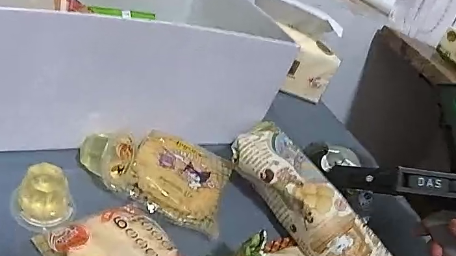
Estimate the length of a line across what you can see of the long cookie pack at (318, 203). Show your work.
True span ≈ 5.1 cm
Endpoints: (287, 230), (336, 189)
Span in pixels = √((336 - 287)² + (230 - 189)²) = 64 px
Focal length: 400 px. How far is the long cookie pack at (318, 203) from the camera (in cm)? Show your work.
Distance from the camera = focal length × true span / span in pixels = 400 × 5.1 / 64 = 31.9 cm
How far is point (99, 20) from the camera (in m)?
0.245
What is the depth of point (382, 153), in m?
1.091
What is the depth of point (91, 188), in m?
0.290
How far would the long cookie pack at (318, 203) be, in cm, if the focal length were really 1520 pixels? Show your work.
Distance from the camera = focal length × true span / span in pixels = 1520 × 5.1 / 64 = 121.1 cm
